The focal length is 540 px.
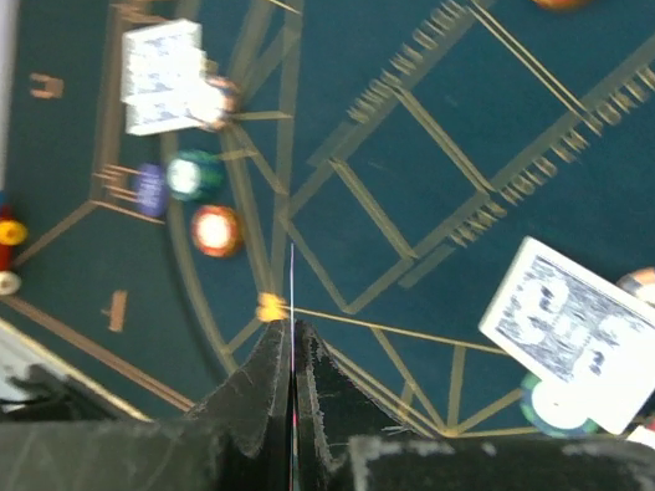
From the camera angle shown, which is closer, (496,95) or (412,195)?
(496,95)

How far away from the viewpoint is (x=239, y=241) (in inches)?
16.75

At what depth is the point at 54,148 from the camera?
0.587 metres

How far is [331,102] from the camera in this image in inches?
15.06

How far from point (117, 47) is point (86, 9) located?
7.4cm

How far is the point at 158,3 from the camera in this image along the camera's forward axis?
1.587 ft

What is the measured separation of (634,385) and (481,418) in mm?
90

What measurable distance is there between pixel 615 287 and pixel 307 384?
0.228 metres

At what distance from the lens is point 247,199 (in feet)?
1.396

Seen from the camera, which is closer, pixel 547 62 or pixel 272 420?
pixel 272 420

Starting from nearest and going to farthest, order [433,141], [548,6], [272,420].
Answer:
[272,420]
[548,6]
[433,141]

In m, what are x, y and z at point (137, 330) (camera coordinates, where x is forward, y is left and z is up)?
(0.511, 0.185, -0.082)

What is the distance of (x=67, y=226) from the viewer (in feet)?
1.886

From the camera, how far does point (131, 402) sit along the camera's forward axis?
1.704ft

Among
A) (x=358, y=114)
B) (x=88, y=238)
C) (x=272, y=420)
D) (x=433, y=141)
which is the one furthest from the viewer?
(x=88, y=238)

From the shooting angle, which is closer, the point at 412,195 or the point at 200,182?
the point at 412,195

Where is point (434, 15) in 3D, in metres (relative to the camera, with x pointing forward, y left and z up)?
(0.340, -0.065, 0.141)

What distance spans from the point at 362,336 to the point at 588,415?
0.144 meters

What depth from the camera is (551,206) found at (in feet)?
0.996

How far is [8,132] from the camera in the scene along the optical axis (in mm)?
645

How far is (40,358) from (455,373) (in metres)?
0.506

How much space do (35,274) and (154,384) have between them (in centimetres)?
23.7

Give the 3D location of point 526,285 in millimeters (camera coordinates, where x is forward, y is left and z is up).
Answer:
(307, -111, -23)
